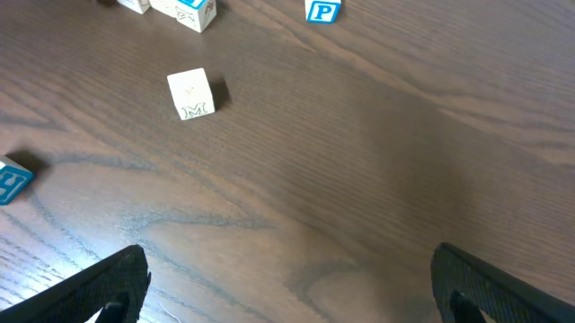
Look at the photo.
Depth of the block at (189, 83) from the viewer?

about 23.9 cm

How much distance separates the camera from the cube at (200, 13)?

about 26.8 cm

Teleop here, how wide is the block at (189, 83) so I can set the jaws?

about 3.0 cm

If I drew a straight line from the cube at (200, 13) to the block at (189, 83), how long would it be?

about 8.0 cm

